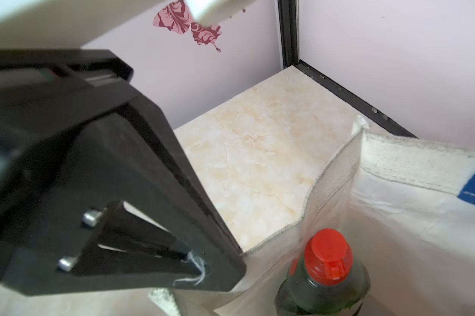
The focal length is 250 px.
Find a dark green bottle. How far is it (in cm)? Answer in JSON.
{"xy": [325, 286], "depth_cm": 16.1}
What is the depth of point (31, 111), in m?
0.06
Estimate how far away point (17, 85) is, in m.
0.07
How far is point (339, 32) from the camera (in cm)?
51.2
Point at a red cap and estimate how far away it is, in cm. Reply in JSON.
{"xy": [327, 252], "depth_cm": 15.4}
